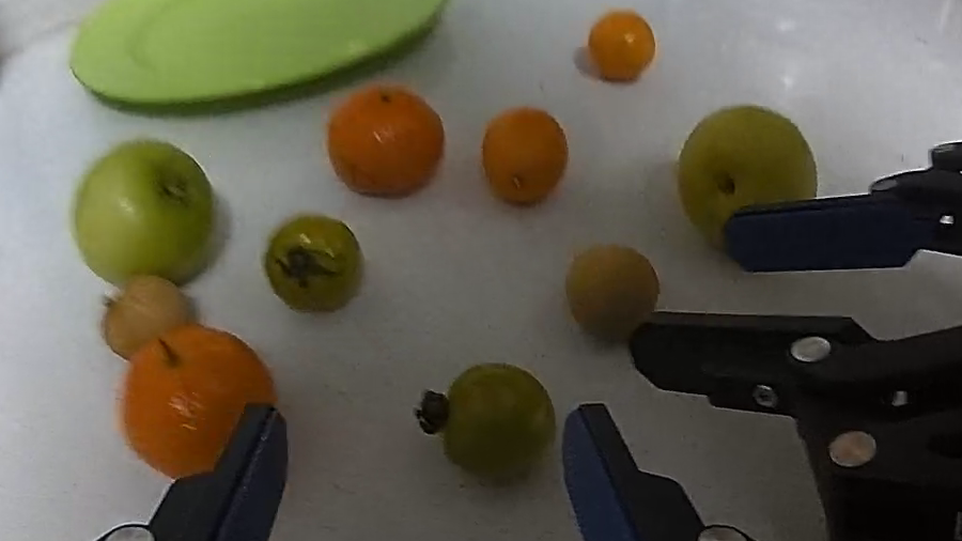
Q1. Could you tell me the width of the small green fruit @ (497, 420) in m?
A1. 0.028 meters.

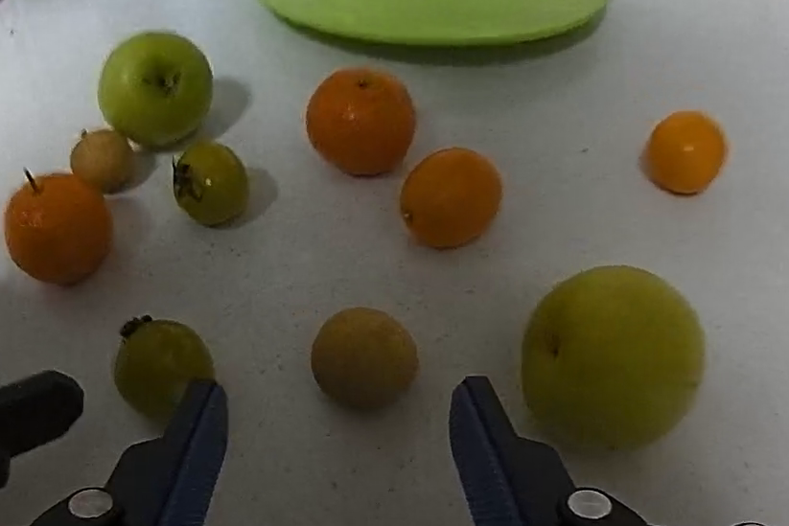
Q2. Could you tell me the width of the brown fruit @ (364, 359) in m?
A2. 0.029 meters.

